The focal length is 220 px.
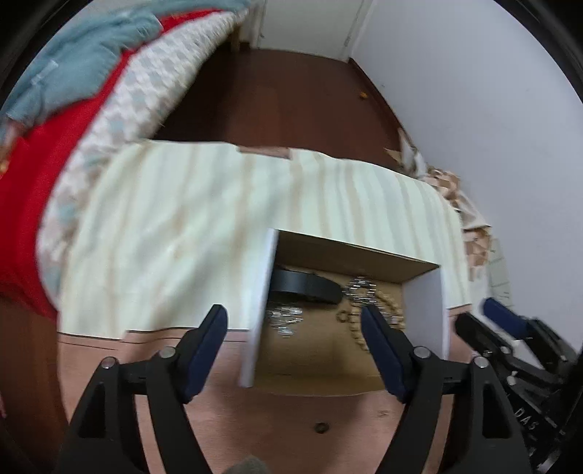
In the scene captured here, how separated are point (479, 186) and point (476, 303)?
0.460 meters

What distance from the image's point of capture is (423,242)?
0.288 m

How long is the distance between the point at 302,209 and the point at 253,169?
0.082 metres

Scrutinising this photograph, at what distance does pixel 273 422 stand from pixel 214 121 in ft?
3.713

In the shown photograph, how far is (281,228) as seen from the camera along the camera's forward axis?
0.247 m

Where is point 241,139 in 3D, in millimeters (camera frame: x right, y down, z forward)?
(-231, -477, 890)

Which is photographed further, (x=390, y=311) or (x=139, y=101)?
(x=139, y=101)

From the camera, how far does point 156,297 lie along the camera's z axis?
0.559 ft

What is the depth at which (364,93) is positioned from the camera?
1.264 meters

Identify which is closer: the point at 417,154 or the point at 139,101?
the point at 139,101

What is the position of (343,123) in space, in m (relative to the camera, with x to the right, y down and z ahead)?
(0.276, -0.689, 1.084)

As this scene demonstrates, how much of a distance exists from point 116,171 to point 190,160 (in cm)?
11.3

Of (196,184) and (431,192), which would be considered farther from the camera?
(431,192)

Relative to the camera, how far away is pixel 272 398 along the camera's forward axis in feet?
0.589

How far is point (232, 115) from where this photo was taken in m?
0.945

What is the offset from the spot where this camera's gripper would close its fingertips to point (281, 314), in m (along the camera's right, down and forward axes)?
(-0.012, 0.030, 0.081)

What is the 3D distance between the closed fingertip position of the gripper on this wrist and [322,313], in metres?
0.101

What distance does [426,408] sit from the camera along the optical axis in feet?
0.155

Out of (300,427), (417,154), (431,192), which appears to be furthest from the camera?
(417,154)

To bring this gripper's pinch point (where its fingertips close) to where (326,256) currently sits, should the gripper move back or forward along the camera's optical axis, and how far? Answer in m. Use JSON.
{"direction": "forward", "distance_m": 0.070}

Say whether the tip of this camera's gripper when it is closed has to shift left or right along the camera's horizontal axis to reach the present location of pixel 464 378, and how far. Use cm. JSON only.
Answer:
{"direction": "right", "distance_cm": 7.0}

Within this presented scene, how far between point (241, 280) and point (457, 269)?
12.53 inches

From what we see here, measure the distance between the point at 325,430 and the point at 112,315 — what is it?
252mm

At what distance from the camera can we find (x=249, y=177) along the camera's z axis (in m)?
0.260

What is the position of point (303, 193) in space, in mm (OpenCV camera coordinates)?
(13, -67, 269)

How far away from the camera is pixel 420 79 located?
0.829 meters

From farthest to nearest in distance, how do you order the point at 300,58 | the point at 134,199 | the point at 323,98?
the point at 300,58, the point at 323,98, the point at 134,199
